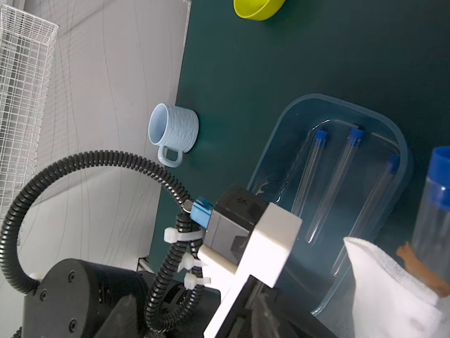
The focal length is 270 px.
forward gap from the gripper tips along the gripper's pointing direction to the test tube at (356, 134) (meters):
0.268
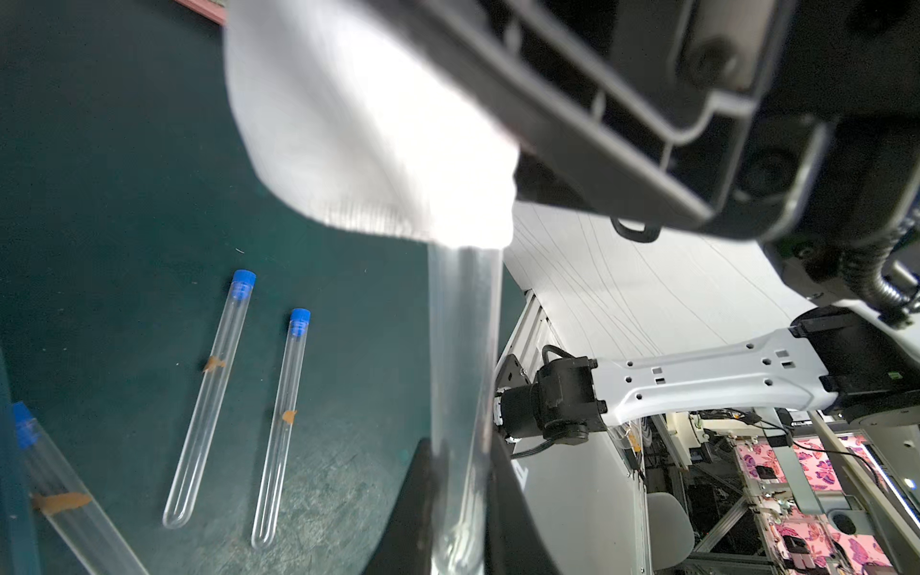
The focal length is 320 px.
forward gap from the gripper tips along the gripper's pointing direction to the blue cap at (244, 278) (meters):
0.167
